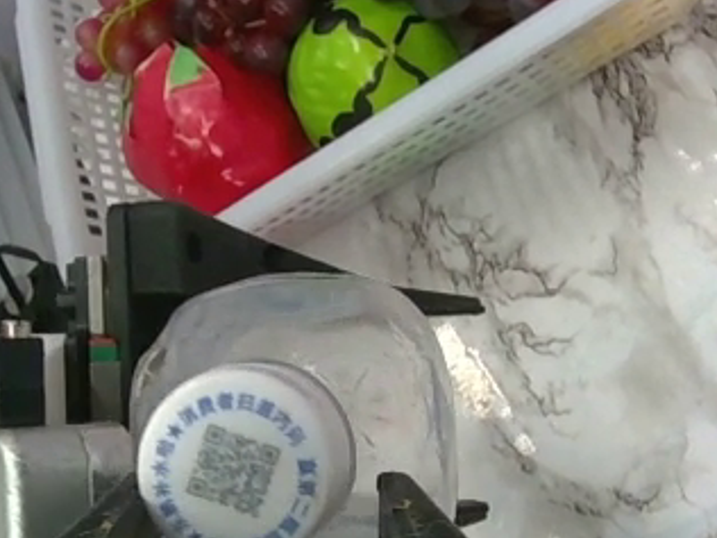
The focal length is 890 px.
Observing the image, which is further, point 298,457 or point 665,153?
point 665,153

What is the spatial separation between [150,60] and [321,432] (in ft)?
1.225

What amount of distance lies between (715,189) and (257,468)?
1.043 ft

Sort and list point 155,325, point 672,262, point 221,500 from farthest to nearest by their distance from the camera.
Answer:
point 672,262 > point 155,325 > point 221,500

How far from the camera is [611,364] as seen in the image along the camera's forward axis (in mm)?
395

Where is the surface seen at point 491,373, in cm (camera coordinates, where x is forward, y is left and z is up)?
(42.4, -6.3, -5.0)

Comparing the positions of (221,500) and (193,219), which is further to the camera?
(193,219)

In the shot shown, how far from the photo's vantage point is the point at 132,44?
49.2cm

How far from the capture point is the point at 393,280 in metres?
0.466

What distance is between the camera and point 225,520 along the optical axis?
4.90 inches

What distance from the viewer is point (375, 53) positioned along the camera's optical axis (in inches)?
15.68

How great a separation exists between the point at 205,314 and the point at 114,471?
35 mm

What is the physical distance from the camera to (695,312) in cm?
38.2

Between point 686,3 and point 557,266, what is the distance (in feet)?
0.398

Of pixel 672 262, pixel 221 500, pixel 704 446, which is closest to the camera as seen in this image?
pixel 221 500

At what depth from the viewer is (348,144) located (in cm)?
36.6

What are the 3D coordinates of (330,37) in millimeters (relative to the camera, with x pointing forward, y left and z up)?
(406, 13, 101)

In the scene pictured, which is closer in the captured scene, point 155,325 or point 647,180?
point 155,325

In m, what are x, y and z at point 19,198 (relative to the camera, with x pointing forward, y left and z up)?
(0.660, 0.253, 0.052)

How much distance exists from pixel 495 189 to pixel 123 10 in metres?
0.220

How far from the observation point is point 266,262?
22.5 centimetres

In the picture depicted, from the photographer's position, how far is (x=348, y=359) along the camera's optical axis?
0.163m

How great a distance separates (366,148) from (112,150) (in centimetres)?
19.8
